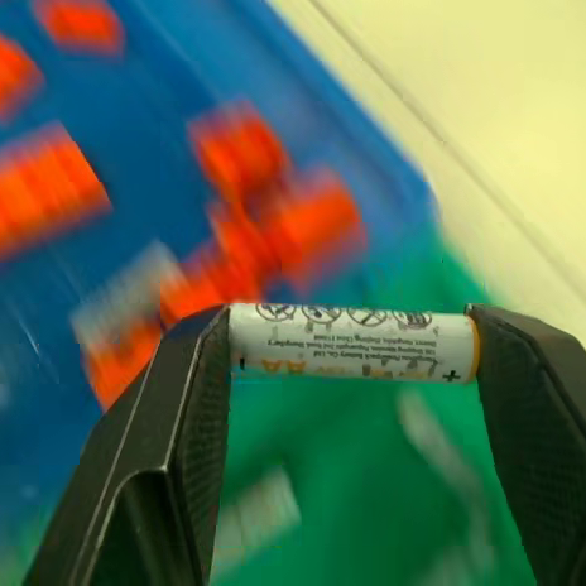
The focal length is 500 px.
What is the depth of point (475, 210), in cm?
24.6
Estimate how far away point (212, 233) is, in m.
0.202
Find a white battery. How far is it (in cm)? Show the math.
Position in the image: (277, 339)
Opposite edges: (230, 338), (479, 348)
Size in the image = √((479 - 230)² + (348 - 338)²) = 249 px
True size ≈ 4.7 cm
Depth = focal length · true size / size in the image = 500 · 4.7 / 249 = 9.4 cm
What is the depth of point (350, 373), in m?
0.096
